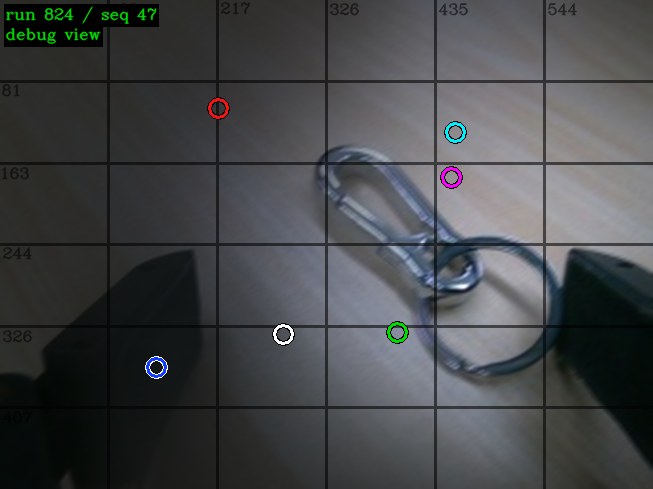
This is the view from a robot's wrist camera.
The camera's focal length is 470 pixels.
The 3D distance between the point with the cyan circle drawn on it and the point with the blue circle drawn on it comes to 10.1 cm.
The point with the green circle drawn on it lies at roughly 10.4 cm from the camera.
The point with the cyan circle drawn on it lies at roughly 13.3 cm from the camera.
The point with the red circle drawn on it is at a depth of 13.9 cm.
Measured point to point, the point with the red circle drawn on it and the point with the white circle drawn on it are 7.3 cm apart.
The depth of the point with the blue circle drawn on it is 7.2 cm.
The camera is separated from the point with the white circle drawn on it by 10.5 cm.
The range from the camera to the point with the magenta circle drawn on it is 12.5 cm.
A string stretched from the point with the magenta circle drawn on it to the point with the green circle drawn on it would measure 4.6 cm.
